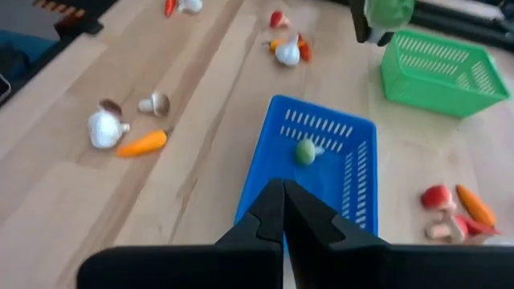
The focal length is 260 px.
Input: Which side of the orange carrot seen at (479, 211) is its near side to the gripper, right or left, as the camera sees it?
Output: left
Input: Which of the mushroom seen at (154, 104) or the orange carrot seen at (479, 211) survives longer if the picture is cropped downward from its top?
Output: the orange carrot
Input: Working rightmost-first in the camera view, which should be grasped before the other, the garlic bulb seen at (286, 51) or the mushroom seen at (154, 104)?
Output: the garlic bulb
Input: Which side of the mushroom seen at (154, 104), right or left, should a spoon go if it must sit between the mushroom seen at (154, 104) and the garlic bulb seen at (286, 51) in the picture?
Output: right
